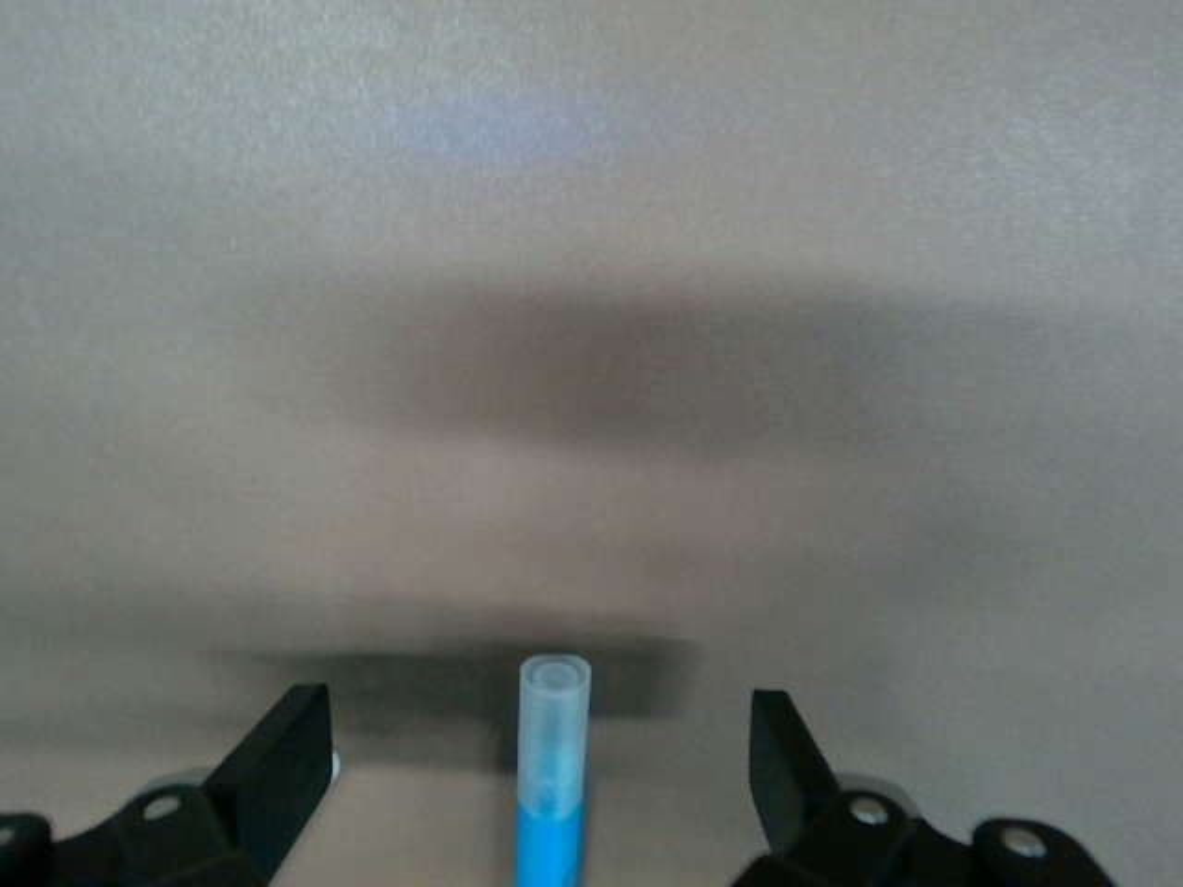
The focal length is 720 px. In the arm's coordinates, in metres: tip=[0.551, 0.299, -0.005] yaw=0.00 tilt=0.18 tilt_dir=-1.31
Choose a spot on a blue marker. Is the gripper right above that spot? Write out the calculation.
Blue marker: at (557, 682)
Where the gripper would land: (548, 706)
Error right in the picture: about 0.002 m
Error up in the picture: about 0.010 m
Picture right, in the arm's axes = (cos(yaw), sin(yaw)) = (cos(0.00), sin(0.00)) = (1.000, 0.000)
Picture up, in the arm's axes = (-sin(yaw), cos(yaw)) = (0.000, 1.000)
Move = error right * picture right + error up * picture up = 0.002 * (1.000, 0.000) + 0.010 * (0.000, 1.000) = (0.002, 0.010) m
New position = tip + move = (0.551, 0.299) + (0.002, 0.010) = (0.553, 0.309) m
Distance to move = sqrt(0.002^2 + 0.010^2) = 0.010 m
Lined up (within 0.02 m)? 0.010 < 0.02, so yes
